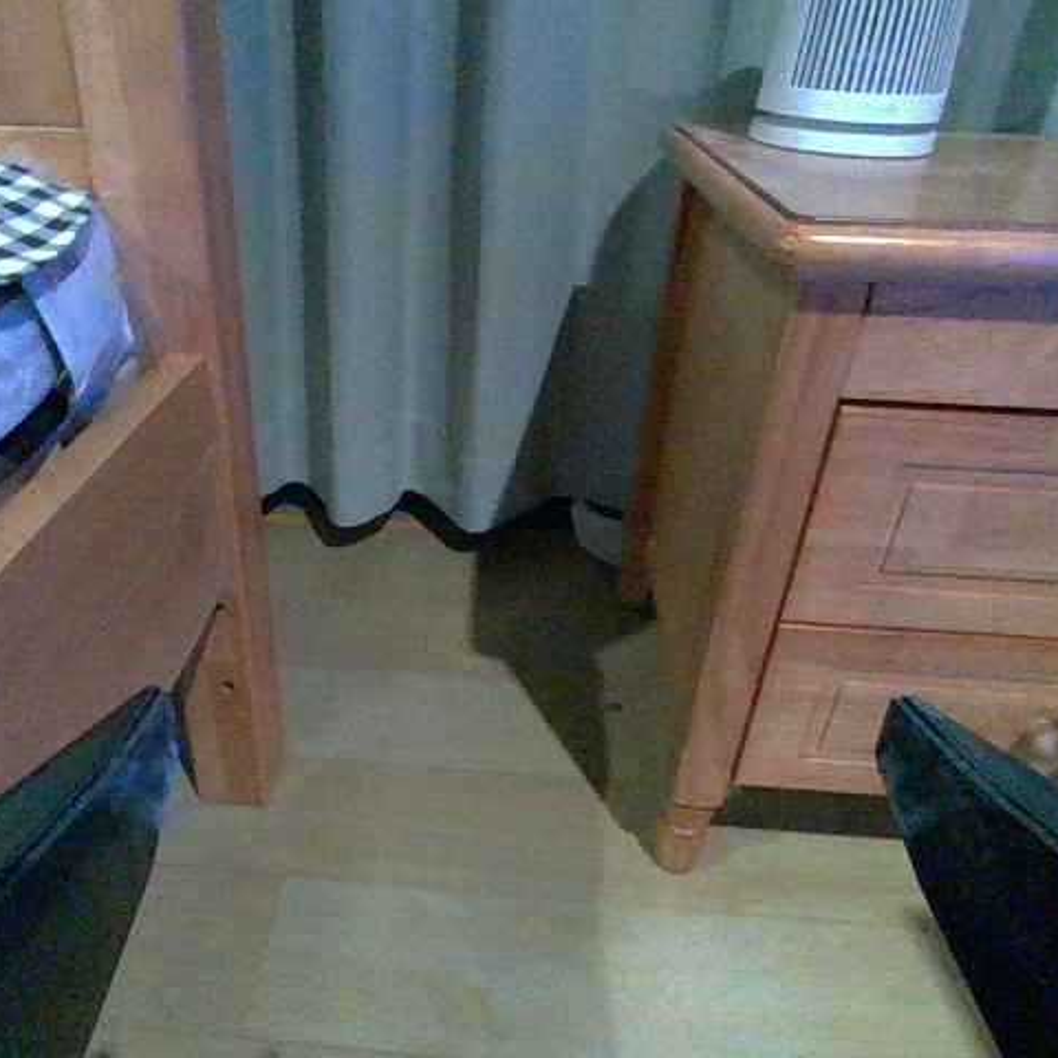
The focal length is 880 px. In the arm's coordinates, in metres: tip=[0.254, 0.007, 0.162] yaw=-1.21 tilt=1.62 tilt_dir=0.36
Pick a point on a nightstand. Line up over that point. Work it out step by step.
Nightstand: at (779, 466)
Where the gripper would land: below the picture
Offset right in the picture ~ 0.177 m
Offset up in the picture ~ 0.356 m
Picture right, in the arm's axes = (cos(yaw), sin(yaw)) = (cos(-1.21), sin(-1.21)) = (0.353, -0.936)
Picture up, in the arm's axes = (-sin(yaw), cos(yaw)) = (0.936, 0.353)
Move = offset right * picture right + offset up * picture up = 0.177 * (0.353, -0.936) + 0.356 * (0.936, 0.353) = (0.396, -0.040) m
Goal = tip + move = (0.254, 0.007) + (0.396, -0.040) = (0.650, -0.033) m
Length of the move = sqrt(0.396**2 + (-0.040)**2) = 0.398 m
Lined up already (within 0.02 m)? 0.398 >= 0.02, so no
